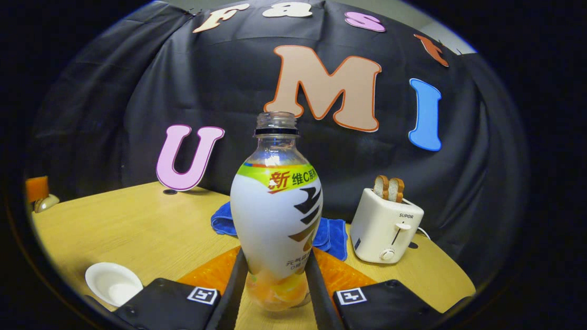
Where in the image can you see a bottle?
(276,215)
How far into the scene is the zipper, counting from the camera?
No zipper in view
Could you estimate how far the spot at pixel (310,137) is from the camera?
53.9 cm
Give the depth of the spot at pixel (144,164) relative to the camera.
54.1 cm
